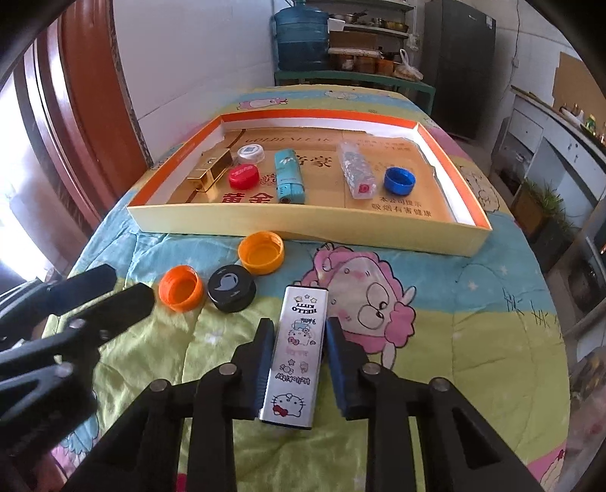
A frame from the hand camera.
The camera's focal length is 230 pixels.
With the shallow cardboard tray at pixel 287,225 as the reference, the orange cap at pixel 180,288 lies to the left in the picture.
In this picture, the white Hello Kitty case at pixel 299,352 is positioned, with respect to the orange cap at pixel 180,288, to the right.
the location of the orange cap at pixel 180,288 relative to the yellow-orange cap at pixel 261,253, in camera left/right, up/down, forward/back: 5.4 centimetres to the left, 2.4 centimetres down and 1.5 centimetres back
Toward the white Hello Kitty case at pixel 299,352, the yellow-orange cap at pixel 261,253 must move in the image in this vertical direction: down.
